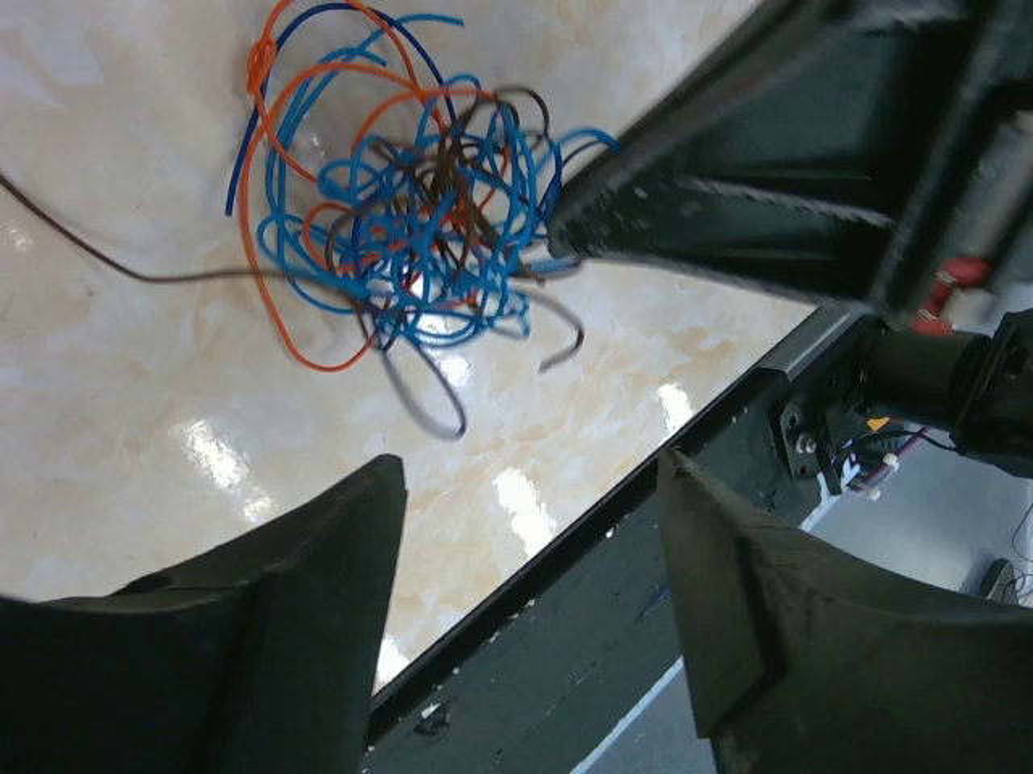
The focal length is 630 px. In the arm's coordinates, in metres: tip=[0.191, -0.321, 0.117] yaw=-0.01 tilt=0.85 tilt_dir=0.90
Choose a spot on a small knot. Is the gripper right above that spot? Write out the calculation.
Small knot: at (263, 52)
Going straight down, the gripper lands at: (368, 386)
Gap right in the picture ≈ -0.028 m
Gap up in the picture ≈ 0.109 m
Picture right, in the arm's axes = (cos(yaw), sin(yaw)) = (cos(-0.01), sin(-0.01)) = (1.000, -0.010)
Picture up, in the arm's axes = (-sin(yaw), cos(yaw)) = (0.010, 1.000)
Move = gap right × picture right + gap up × picture up = -0.028 × (1.000, -0.010) + 0.109 × (0.010, 1.000) = (-0.027, 0.109) m
New position = tip + move = (0.191, -0.321) + (-0.027, 0.109) = (0.164, -0.212) m
Distance to move = √((-0.027)² + 0.109²) = 0.112 m
Lined up (within 0.02 m)? 0.112 ≥ 0.02, so no
